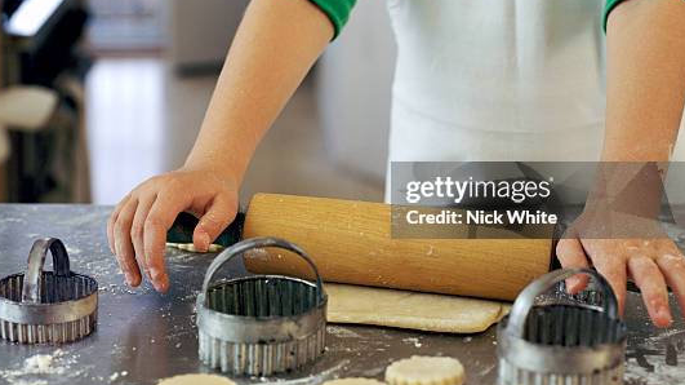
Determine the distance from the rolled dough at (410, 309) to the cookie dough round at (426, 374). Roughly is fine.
0.1m
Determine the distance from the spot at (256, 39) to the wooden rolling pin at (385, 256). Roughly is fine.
0.2m
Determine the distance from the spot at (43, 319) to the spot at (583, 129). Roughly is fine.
0.6m
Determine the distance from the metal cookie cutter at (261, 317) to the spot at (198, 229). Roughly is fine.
0.1m
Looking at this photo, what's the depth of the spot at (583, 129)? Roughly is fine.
1.6m
